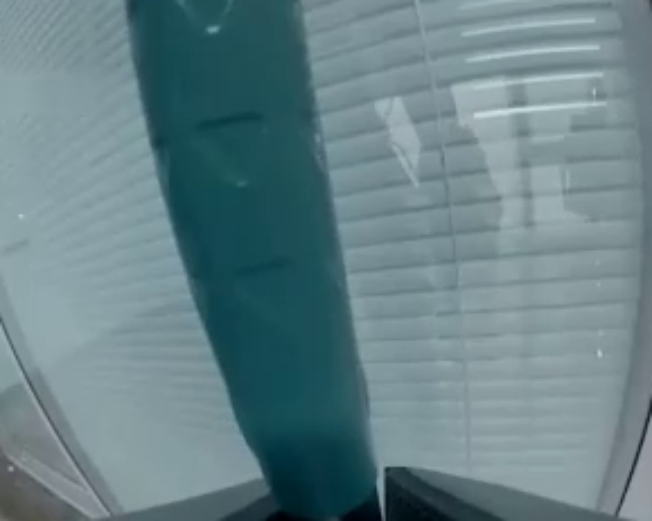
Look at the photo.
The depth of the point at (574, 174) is 0.199 m.
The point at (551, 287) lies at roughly 0.221 m from the camera.
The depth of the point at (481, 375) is 0.257 m.
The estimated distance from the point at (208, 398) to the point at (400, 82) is 0.392 m.
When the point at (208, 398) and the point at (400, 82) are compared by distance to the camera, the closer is the point at (400, 82).
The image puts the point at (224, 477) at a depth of 0.435 m.
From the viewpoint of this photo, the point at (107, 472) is 0.603 m away.
